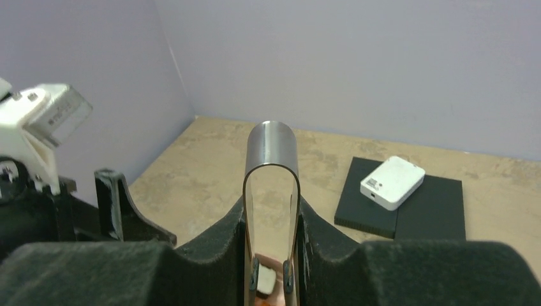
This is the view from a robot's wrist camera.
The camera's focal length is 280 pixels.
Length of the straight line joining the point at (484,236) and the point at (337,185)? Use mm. Approximately 253 mm
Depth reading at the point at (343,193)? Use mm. Approximately 512 mm
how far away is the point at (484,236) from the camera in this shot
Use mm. Approximately 440 mm
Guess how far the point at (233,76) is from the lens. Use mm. Approximately 699 mm
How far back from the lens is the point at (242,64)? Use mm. Approximately 665 mm
